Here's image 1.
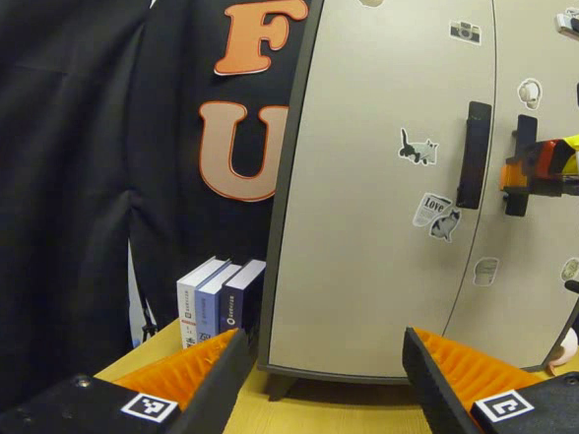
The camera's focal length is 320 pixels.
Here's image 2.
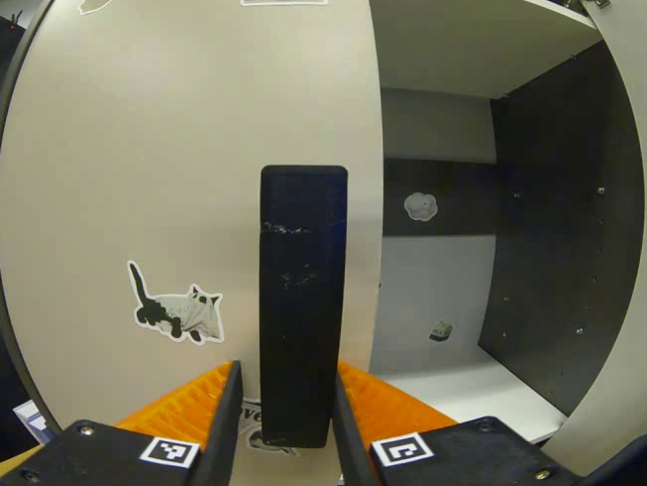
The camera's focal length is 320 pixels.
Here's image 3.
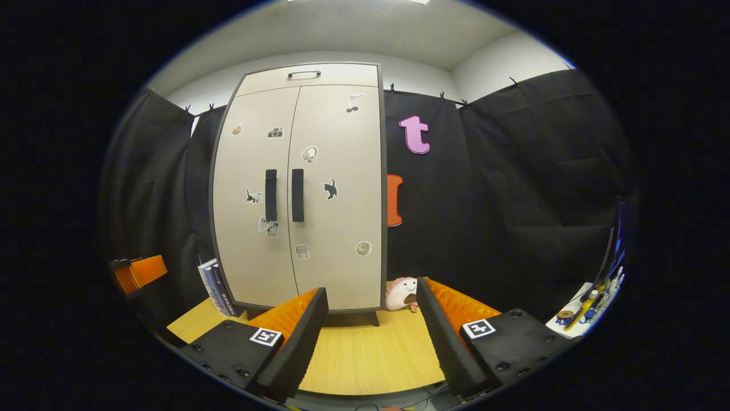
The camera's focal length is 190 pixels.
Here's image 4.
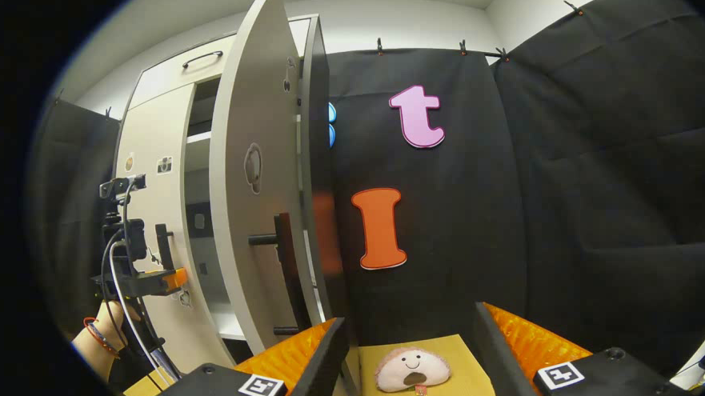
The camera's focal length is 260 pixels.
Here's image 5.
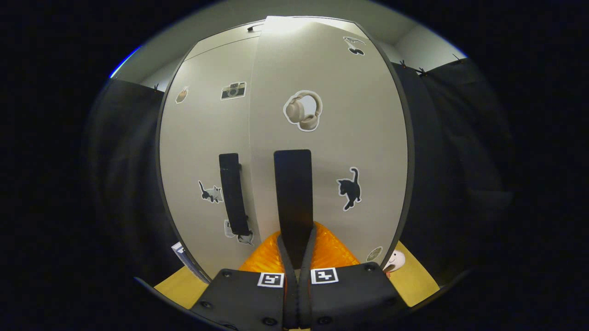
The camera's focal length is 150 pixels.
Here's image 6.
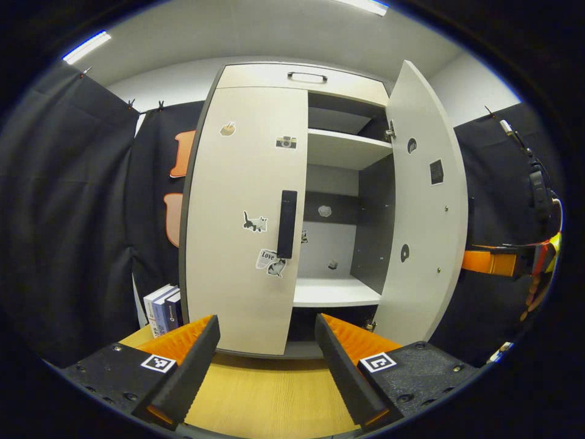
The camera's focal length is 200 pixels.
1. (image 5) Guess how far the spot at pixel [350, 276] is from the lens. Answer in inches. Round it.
2 in
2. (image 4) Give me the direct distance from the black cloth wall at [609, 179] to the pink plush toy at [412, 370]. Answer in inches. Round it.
36 in
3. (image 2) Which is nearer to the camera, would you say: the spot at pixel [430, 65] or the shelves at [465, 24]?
the shelves at [465, 24]
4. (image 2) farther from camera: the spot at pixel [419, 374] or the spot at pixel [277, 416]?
the spot at pixel [419, 374]
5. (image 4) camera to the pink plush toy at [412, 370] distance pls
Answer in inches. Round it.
22 in
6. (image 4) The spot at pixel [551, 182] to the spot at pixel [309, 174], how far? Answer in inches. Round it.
34 in
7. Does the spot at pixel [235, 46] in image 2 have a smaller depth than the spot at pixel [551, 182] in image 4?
yes
